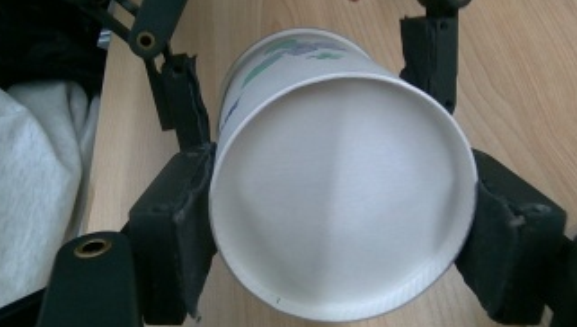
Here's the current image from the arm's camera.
Is it pixel x=151, y=256 or pixel x=83, y=45 that's closer to the camera?

Pixel x=151, y=256

As seen in the photo, which lies farther from the camera: pixel x=313, y=51 or pixel x=24, y=146?

Pixel x=24, y=146

Less than 10 cm from the camera: is that where pixel x=261, y=121 is? Reply YES or NO.

YES

